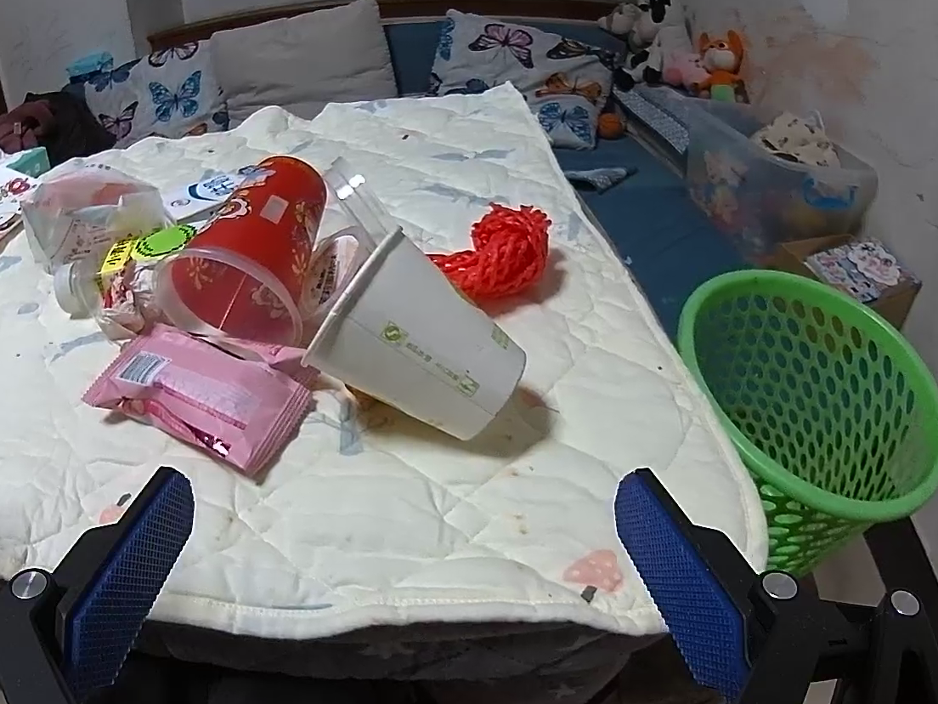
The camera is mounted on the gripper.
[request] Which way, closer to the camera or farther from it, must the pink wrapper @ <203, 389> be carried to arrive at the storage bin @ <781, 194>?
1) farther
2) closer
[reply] 1
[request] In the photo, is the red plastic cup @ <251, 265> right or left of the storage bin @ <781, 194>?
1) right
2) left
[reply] 2
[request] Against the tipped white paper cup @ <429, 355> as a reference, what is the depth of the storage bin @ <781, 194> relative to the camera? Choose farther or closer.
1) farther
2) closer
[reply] 1
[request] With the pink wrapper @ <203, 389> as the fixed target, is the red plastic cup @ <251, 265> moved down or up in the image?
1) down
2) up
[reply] 1
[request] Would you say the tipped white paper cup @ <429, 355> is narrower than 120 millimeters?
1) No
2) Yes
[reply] 2
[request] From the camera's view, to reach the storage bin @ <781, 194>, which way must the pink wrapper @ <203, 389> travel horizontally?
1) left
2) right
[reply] 2
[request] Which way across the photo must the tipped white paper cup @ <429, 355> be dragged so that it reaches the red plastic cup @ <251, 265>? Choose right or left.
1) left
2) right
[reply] 1
